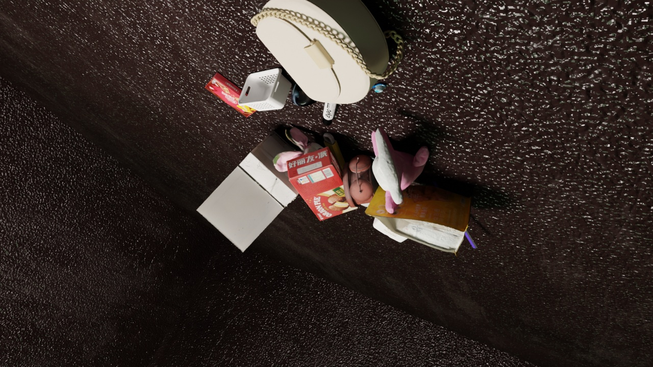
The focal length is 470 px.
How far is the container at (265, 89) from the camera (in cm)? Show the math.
Edges: (242, 89), (291, 89)
Actual size across the line of sight: about 10.9 cm
Size in pixels = 291 - 242 = 49 px
Depth = focal length * actual size / size in pixels = 470 * 10.9 / 49 = 104.6 cm
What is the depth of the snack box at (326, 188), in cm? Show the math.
Edges: (306, 154), (332, 217)
Actual size across the line of sight: about 17.6 cm
Size in pixels = sqrt((332 - 306)^2 + (217 - 154)^2) = 68 px
Depth = focal length * actual size / size in pixels = 470 * 17.6 / 68 = 121.6 cm
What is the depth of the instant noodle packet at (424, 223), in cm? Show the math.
Edges: (373, 197), (467, 228)
Actual size across the line of sight: about 22.9 cm
Size in pixels = sqrt((467 - 373)^2 + (228 - 197)^2) = 99 px
Depth = focal length * actual size / size in pixels = 470 * 22.9 / 99 = 108.7 cm
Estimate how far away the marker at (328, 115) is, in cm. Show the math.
Edges: (331, 103), (326, 125)
Actual size across the line of sight: about 5.1 cm
Size in pixels = sqrt((331 - 326)^2 + (125 - 103)^2) = 23 px
Depth = focal length * actual size / size in pixels = 470 * 5.1 / 23 = 104.2 cm
